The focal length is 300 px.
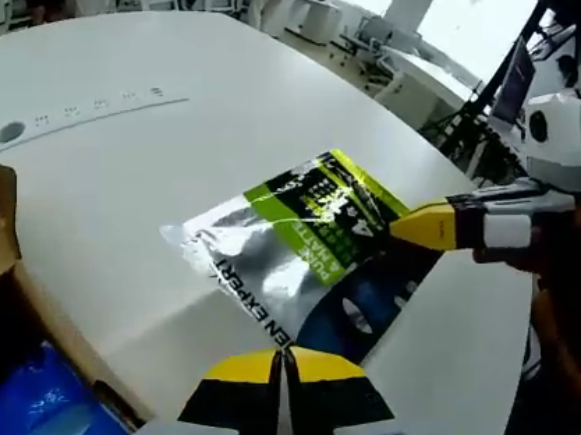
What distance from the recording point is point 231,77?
0.461 metres

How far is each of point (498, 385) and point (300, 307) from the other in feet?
0.902

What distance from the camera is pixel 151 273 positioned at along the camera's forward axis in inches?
7.70

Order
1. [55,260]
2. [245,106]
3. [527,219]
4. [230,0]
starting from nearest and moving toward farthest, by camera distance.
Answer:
1. [527,219]
2. [55,260]
3. [245,106]
4. [230,0]

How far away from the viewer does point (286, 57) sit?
646 mm

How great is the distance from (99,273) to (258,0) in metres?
3.701

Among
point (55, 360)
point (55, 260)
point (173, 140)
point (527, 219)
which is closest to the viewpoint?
point (55, 360)

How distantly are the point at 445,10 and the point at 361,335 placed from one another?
506.8 cm

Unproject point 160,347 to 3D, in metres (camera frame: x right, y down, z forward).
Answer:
(-0.084, 0.084, 0.164)

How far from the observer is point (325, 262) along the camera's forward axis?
6.54 inches

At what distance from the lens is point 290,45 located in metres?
3.645

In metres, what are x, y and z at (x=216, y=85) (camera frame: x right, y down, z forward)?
(-0.116, -0.207, 0.422)

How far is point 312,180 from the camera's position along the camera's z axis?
0.198 metres

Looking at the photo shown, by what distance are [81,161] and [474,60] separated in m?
4.872

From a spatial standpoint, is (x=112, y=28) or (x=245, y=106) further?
(x=112, y=28)

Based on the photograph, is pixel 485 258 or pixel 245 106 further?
pixel 245 106

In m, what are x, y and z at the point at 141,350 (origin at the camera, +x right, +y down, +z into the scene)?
(-0.095, 0.085, 0.158)

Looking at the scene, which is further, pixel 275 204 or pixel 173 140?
pixel 173 140

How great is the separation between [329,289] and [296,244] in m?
0.031

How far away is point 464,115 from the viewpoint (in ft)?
2.195

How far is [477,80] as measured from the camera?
11.146ft

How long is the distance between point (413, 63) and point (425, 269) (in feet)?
6.767

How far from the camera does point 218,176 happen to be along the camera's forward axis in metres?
0.288
